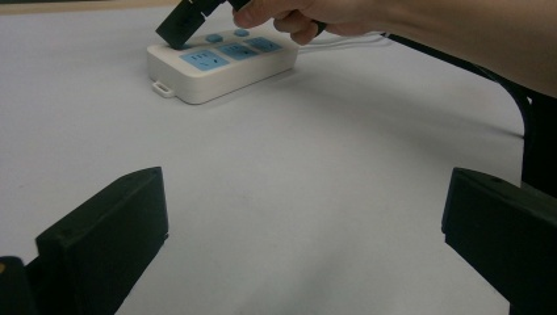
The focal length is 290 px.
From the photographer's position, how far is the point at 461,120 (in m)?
0.35

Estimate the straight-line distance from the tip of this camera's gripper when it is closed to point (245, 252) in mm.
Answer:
73

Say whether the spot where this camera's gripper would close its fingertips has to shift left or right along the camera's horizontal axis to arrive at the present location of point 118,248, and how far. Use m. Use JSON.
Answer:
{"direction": "left", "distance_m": 0.047}

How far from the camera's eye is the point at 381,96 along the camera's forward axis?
347 mm

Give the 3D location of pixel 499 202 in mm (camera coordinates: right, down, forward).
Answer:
(56, 12, 71)

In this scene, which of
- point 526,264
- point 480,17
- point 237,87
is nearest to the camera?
point 526,264

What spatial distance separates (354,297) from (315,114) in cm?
17.5

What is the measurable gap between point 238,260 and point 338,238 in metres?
0.07

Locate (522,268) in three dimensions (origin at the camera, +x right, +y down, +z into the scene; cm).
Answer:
(5.7, 2.6, 6.6)

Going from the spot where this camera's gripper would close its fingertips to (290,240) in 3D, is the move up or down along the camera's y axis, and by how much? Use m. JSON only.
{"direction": "down", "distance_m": 0.044}

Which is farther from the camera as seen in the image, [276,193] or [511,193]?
[276,193]

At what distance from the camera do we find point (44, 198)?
15.8 cm

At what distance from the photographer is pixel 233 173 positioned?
0.20 meters

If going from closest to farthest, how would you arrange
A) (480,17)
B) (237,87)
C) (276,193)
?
(276,193)
(480,17)
(237,87)

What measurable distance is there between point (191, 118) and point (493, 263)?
21.8 cm

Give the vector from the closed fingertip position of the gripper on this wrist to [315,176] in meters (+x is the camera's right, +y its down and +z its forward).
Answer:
(0.019, 0.008, 0.105)

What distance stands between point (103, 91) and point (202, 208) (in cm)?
15.1

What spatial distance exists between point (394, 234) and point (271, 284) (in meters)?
0.09

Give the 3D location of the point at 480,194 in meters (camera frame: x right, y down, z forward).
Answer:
(0.055, 0.010, 0.076)

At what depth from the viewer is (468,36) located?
0.23 m

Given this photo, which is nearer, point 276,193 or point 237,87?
point 276,193

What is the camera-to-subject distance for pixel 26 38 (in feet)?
0.91

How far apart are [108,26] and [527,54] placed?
0.42m

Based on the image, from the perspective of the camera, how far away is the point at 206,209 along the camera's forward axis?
0.18 meters

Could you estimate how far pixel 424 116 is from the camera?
33.1 cm

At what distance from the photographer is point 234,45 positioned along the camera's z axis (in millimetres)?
296
